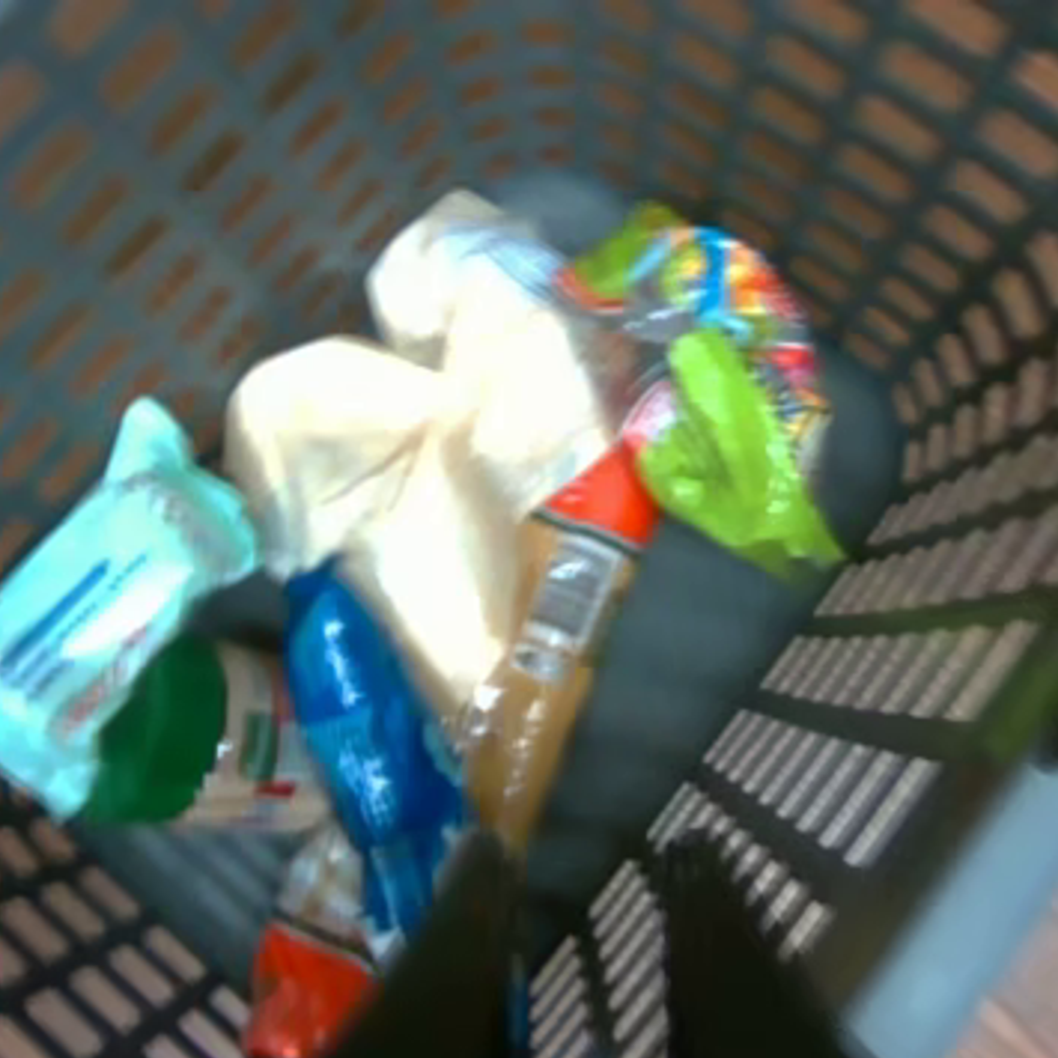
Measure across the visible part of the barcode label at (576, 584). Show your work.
Actual span: about 4.3 cm
Edges: (556, 641), (593, 540)
Span in pixels = sqrt((593 - 556)^2 + (641 - 540)^2) = 108 px
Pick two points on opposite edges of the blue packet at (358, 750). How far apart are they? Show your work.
Actual span: about 4.2 cm
Edges: (317, 765), (435, 724)
Span in pixels = sqrt((435 - 317)^2 + (765 - 724)^2) = 125 px
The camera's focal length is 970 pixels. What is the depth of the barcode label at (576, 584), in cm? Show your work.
Distance from the camera = focal length * actual span / span in pixels = 970 * 4.3 / 108 = 38.6 cm
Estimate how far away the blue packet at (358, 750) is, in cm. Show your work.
Distance from the camera = focal length * actual span / span in pixels = 970 * 4.2 / 125 = 32.6 cm
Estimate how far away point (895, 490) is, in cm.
40.1
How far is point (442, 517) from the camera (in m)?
0.343
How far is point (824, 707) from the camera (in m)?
0.294
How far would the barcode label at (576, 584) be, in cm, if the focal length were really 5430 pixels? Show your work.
Distance from the camera = focal length * actual span / span in pixels = 5430 * 4.3 / 108 = 216.2 cm
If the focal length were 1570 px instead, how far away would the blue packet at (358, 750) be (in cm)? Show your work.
Distance from the camera = focal length * actual span / span in pixels = 1570 * 4.2 / 125 = 52.8 cm
